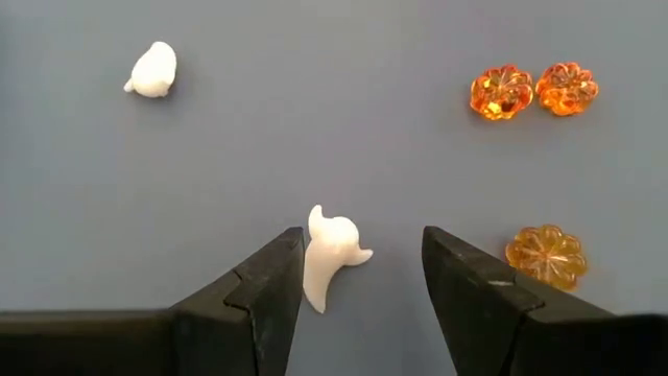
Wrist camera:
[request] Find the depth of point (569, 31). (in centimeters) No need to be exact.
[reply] Maybe 16 centimeters.
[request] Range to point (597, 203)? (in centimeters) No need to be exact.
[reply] About 13 centimeters.
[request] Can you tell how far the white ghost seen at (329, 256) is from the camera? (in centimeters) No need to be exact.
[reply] 12 centimeters, roughly.
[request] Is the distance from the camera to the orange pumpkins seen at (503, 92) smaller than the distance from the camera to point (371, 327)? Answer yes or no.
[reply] no
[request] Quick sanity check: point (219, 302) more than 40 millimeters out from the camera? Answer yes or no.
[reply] yes
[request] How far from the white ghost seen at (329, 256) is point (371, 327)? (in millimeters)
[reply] Close to 27 millimeters.
